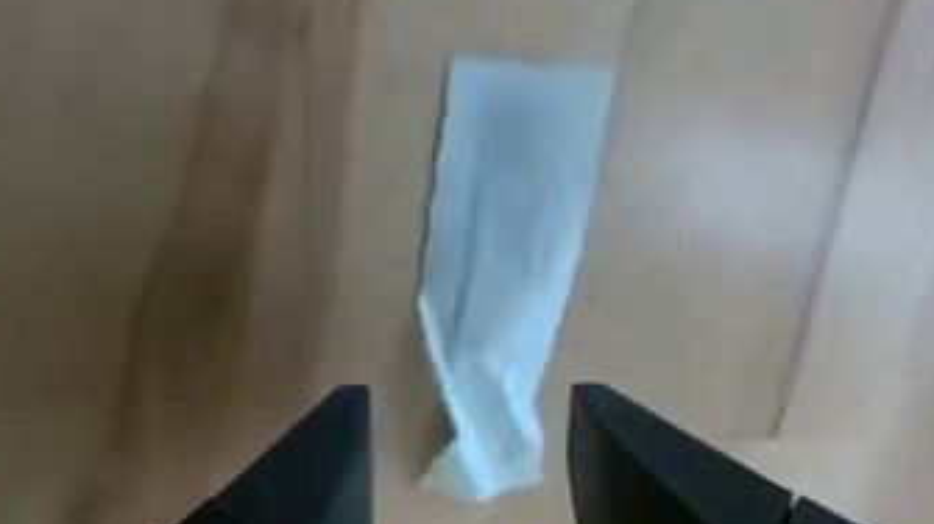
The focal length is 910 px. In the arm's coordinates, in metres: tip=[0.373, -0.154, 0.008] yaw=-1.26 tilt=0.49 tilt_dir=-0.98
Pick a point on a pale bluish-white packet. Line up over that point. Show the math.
Pale bluish-white packet: at (506, 260)
Where the gripper would land: (434, 398)
Error right in the picture ~ 0.010 m
Error up in the picture ~ 0.018 m
Picture right, in the arm's axes = (cos(yaw), sin(yaw)) = (cos(-1.26), sin(-1.26)) = (0.306, -0.952)
Picture up, in the arm's axes = (-sin(yaw), cos(yaw)) = (0.952, 0.306)
Move = error right * picture right + error up * picture up = 0.010 * (0.306, -0.952) + 0.018 * (0.952, 0.306) = (0.020, -0.004) m
Goal = tip + move = (0.373, -0.154) + (0.020, -0.004) = (0.393, -0.158) m
Distance to move = sqrt(0.020**2 + (-0.004)**2) = 0.02040 m
Already lined up (within 0.02 m)? 0.02040 >= 0.02, so no
